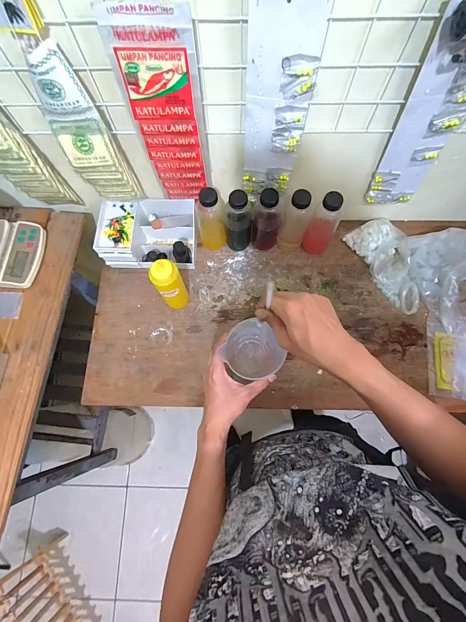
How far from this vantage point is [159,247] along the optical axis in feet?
2.649

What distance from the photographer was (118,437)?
1155 millimetres

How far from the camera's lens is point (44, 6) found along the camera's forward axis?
0.393 meters

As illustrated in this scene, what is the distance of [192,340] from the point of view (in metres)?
0.757

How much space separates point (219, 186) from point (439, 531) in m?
0.704

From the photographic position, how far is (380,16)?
399 mm

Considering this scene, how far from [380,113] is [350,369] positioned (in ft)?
1.526

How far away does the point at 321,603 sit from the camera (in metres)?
0.219

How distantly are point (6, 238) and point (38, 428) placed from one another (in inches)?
24.91

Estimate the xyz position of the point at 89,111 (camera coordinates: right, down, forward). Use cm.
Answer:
(-23.7, -32.9, 50.0)

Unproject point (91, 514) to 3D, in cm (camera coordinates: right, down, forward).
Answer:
(-60.2, 86.1, 128.7)

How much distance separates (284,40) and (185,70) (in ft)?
0.456

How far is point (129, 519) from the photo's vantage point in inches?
51.10

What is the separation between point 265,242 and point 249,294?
148 millimetres

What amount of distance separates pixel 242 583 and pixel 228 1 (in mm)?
639

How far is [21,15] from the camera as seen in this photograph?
15.02 inches

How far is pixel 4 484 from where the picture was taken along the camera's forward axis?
589mm

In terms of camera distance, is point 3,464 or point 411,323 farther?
point 411,323

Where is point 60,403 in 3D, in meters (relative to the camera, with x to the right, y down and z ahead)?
(-0.792, 0.425, 1.391)

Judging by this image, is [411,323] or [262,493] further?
[411,323]

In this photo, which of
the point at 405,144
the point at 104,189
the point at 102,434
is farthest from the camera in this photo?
the point at 102,434

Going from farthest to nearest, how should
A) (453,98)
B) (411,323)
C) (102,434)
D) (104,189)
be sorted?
(102,434) → (411,323) → (104,189) → (453,98)

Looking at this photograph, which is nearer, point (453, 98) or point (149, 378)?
point (453, 98)
